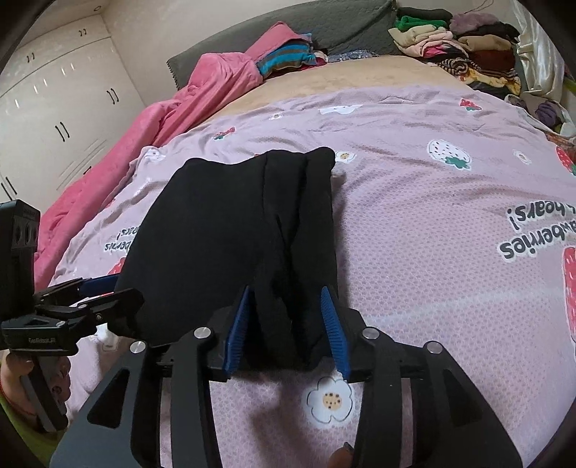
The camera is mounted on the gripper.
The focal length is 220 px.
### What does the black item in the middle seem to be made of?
It seems to be made of soft black fabric.

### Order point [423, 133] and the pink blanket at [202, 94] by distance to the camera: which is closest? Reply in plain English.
Of the pink blanket at [202, 94] and point [423, 133], the one nearer the lens is point [423, 133].

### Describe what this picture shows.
A piece of black clothing lies on a bed with a patterned pale pink cover, with black gripper parts in the foreground, a bright pink cloth along the far side and a pile of folded clothes at the back.

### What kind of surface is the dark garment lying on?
A bed with a patterned sheet

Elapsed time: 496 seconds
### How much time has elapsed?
496 seconds have elapsed.

